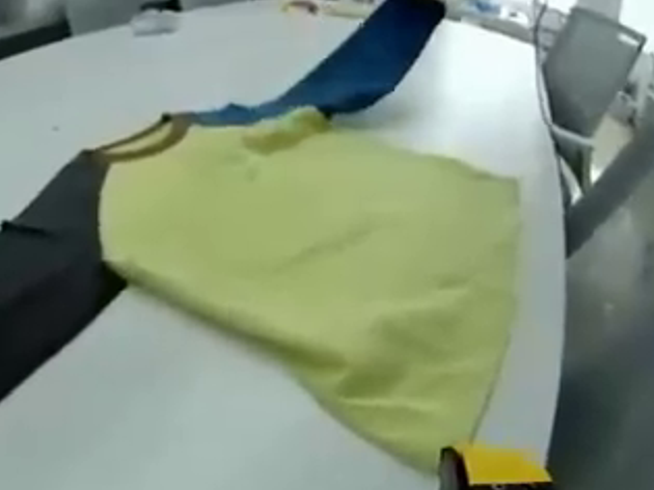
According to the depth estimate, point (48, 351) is 217 millimeters from the camera.
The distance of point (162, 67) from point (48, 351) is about 644 millimeters.
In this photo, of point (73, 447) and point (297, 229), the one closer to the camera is point (73, 447).
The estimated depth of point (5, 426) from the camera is 174 millimeters.
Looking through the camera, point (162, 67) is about 714 millimeters away.
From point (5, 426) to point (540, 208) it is 517 millimeters.
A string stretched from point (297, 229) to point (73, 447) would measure 229 millimeters.
